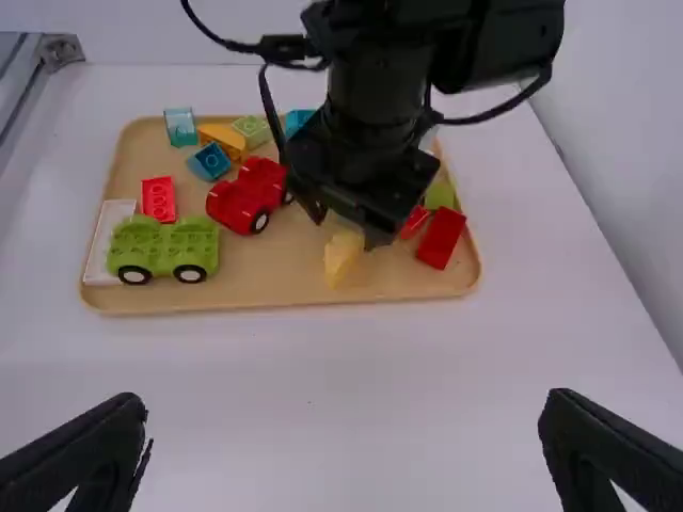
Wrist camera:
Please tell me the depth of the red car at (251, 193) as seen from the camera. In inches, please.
16.8 inches, roughly.
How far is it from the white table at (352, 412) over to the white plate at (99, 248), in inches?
About 11.0 inches.
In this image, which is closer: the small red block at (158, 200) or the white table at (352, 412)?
I'd say the white table.
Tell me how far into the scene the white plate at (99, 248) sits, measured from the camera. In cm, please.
About 39.3 centimeters from the camera.
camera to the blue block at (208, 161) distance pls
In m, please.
It's about 0.460 meters away.
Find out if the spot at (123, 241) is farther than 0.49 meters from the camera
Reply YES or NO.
NO.
